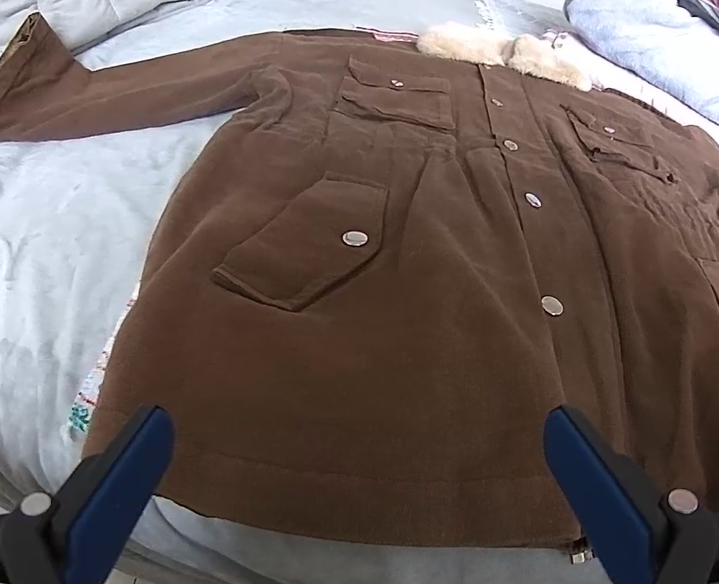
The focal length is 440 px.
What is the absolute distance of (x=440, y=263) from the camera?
0.712 feet

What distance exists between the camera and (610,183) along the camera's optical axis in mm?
325

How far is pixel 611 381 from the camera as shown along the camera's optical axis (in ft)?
0.590

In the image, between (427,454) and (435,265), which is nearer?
(427,454)

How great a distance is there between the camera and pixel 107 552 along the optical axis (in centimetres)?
6.3

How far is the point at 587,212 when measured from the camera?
29.0cm

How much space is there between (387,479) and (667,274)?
22.5cm

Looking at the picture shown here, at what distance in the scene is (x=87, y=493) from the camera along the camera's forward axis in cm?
6.6

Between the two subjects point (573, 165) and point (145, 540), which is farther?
point (573, 165)

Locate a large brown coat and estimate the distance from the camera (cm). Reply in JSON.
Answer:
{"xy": [431, 279], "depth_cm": 21.1}

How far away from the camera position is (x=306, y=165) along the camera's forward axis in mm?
282

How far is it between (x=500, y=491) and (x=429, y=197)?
0.588 feet

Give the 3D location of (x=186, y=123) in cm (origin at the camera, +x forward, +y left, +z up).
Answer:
(35.5, 15.5, 15.1)

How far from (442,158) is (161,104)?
270 millimetres

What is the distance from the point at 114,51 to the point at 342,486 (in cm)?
65.8

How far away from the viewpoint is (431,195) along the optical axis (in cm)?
26.8

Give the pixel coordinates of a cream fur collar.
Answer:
(506, 51)

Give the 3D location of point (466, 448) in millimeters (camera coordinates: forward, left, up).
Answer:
(155, -40, -59)

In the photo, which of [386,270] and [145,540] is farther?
[386,270]
